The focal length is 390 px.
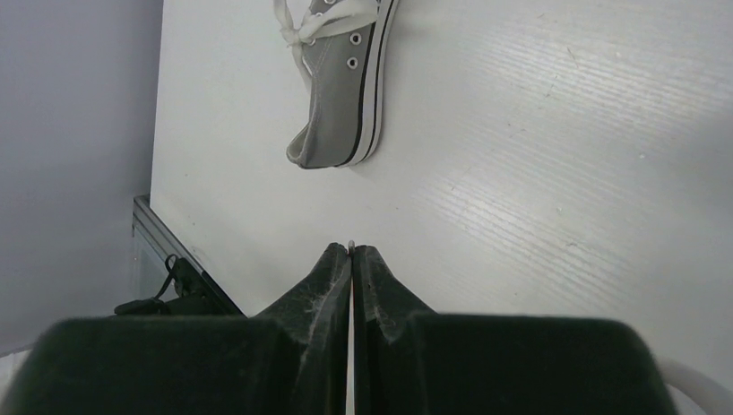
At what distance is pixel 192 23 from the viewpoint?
19.91 inches

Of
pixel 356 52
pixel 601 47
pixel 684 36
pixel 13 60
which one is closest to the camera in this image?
pixel 684 36

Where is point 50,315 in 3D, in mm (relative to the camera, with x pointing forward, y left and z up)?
(702, 589, -202)

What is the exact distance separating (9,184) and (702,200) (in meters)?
0.795

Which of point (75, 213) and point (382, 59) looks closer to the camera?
point (382, 59)

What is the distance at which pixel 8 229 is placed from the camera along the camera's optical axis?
0.588 meters

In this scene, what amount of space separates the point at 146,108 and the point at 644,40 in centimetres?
69.2

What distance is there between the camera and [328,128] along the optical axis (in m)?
0.301

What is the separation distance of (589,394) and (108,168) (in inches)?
30.72

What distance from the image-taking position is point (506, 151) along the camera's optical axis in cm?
26.6

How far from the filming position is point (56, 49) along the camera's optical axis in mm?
525

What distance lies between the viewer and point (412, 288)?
0.335m

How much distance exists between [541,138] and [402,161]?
0.361 feet

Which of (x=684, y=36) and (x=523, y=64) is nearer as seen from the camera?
(x=684, y=36)

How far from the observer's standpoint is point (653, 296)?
22.4 centimetres

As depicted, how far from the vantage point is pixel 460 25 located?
0.273 m

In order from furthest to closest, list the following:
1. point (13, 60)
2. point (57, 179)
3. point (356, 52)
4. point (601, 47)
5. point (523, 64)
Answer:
1. point (57, 179)
2. point (13, 60)
3. point (356, 52)
4. point (523, 64)
5. point (601, 47)

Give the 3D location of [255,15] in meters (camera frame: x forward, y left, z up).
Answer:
(0.416, 0.121, 0.210)

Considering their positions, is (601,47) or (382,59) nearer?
(601,47)

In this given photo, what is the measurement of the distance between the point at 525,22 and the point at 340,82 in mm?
132

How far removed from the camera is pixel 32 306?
670 mm

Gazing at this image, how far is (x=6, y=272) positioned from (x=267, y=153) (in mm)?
532

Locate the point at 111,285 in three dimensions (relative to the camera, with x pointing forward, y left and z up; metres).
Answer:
(0.767, 0.516, -0.158)
